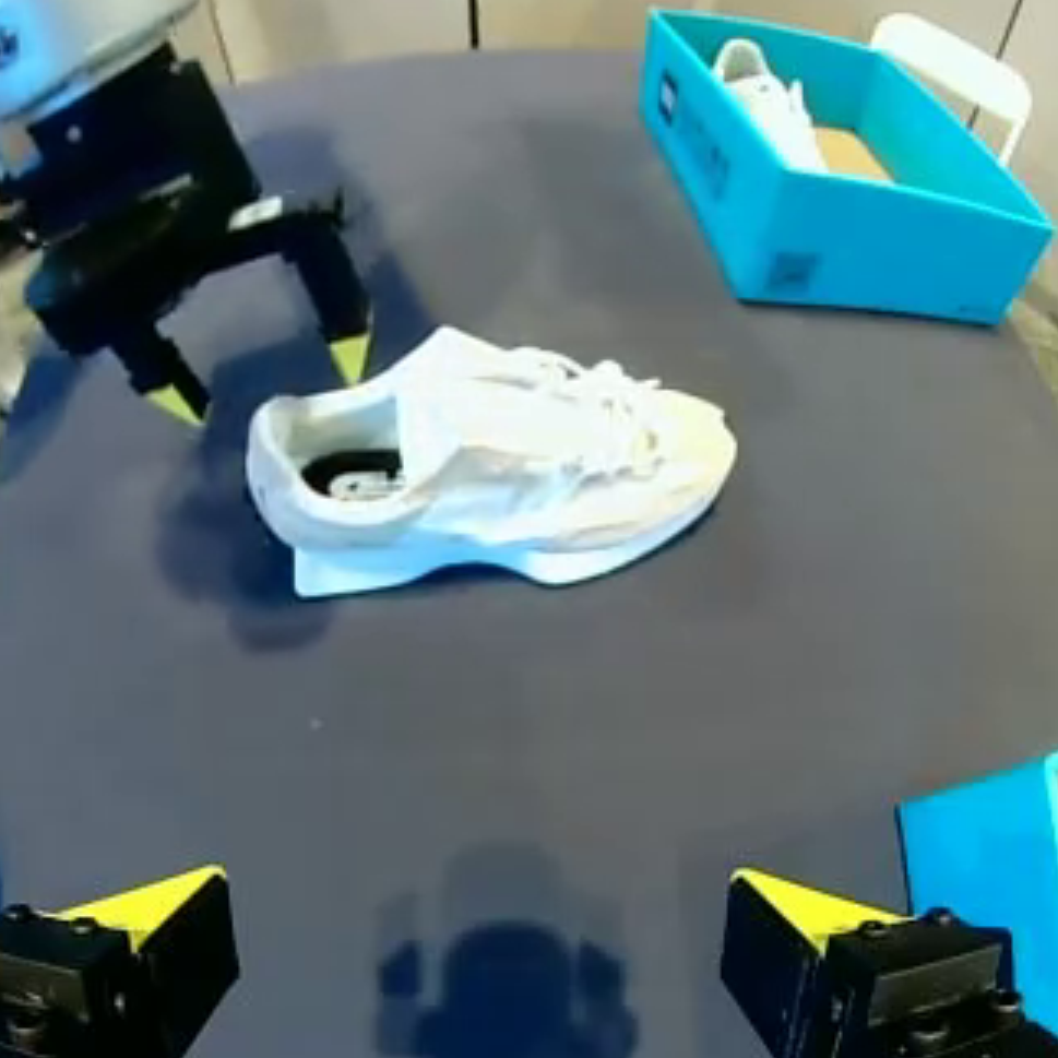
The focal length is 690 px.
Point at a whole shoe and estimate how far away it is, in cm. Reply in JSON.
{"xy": [486, 466], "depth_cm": 32.7}
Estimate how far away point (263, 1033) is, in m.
0.327
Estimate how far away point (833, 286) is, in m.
0.472
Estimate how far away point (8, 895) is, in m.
0.352
